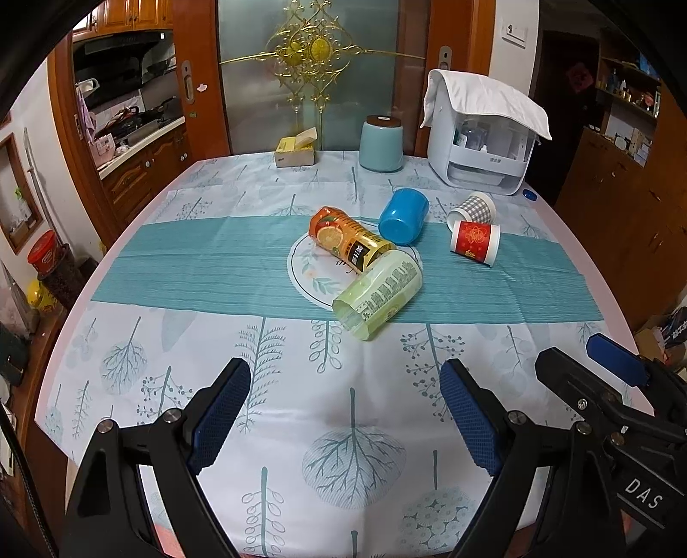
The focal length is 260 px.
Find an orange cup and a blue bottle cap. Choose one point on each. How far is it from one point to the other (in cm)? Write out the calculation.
Orange cup: at (348, 238), depth ≈ 34.5 cm
Blue bottle cap: at (530, 195), depth ≈ 59.7 cm
Difference across the image ≈ 58.9 cm
Depth difference = 59.7 - 34.5 = 25.2 cm
Straight-line distance = √(difference across the image² + depth difference²) = √(58.9² + 25.2²) = 64.1 cm
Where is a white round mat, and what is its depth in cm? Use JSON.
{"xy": [307, 275], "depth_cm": 37.2}
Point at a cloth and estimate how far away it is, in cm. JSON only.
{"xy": [493, 99], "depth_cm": 38.6}
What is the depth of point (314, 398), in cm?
25.7
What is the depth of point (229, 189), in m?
0.549
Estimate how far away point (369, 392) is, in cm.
26.3
